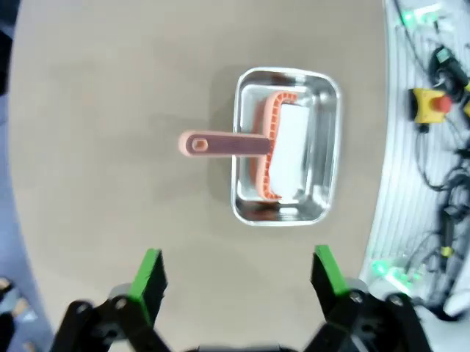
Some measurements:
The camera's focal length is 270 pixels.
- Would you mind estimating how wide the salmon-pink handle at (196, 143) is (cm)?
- Best guess: 2.3cm.
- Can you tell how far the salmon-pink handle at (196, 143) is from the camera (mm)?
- 243mm, roughly.
